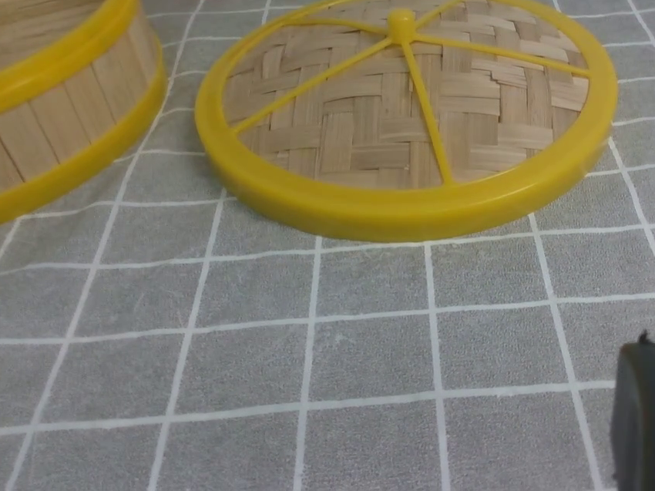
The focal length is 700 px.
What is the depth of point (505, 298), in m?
0.285
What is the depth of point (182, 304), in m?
0.295
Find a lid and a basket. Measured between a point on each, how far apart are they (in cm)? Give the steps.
Lid: pixel (392, 112), depth ≈ 33.8 cm
Basket: pixel (31, 129), depth ≈ 32.4 cm
Difference in the image plane ≈ 16.7 cm
Depth difference = 33.8 − 32.4 = 1.4 cm
Total distance = √(difference in the image plane² + depth difference²) = √(16.7² + 1.4²) = 16.8 cm
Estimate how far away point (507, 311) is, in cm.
28.0
